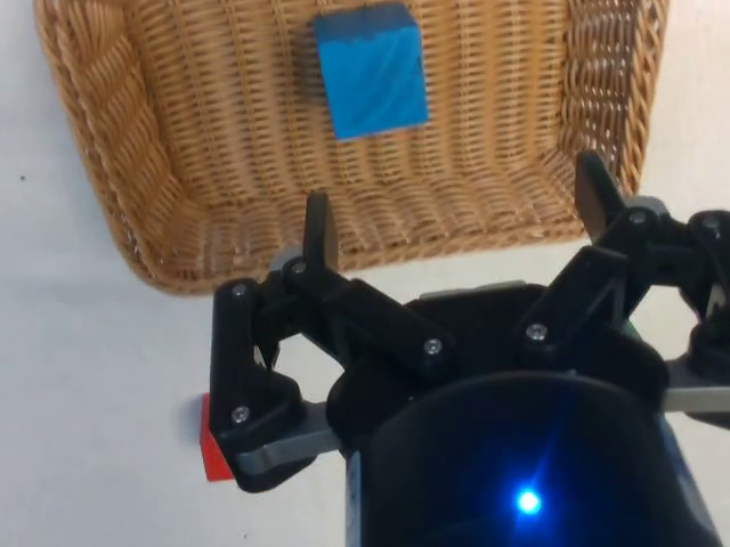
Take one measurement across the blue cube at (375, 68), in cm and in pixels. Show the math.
True size ~ 4.8 cm
Edge pixels: (324, 79), (421, 60)
Apparent size = sqrt((421 - 324)**2 + (79 - 60)**2) = 99 px
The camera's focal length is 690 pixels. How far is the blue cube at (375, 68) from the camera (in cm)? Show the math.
Depth = focal length * true size / apparent size = 690 * 4.8 / 99 = 33.5 cm
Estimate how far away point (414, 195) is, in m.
0.43
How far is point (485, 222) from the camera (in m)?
0.41
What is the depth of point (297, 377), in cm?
55.1
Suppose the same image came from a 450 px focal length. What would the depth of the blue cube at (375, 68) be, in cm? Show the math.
Depth = focal length * true size / apparent size = 450 * 4.8 / 99 = 21.8 cm
